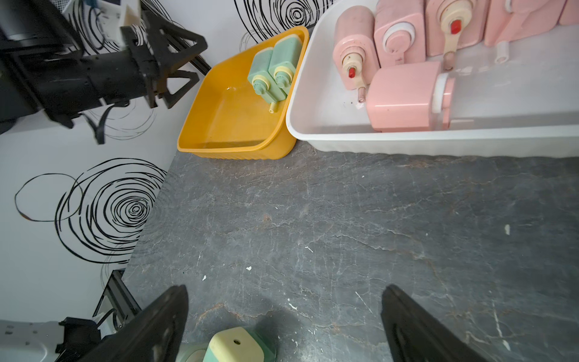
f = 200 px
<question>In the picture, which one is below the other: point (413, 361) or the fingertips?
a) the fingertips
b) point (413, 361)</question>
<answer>b</answer>
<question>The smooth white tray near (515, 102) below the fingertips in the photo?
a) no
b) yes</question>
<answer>a</answer>
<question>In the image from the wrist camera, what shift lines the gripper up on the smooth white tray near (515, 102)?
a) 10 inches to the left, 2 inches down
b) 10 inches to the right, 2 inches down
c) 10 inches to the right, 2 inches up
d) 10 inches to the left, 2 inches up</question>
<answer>c</answer>
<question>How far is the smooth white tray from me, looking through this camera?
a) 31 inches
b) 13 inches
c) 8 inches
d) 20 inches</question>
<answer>c</answer>
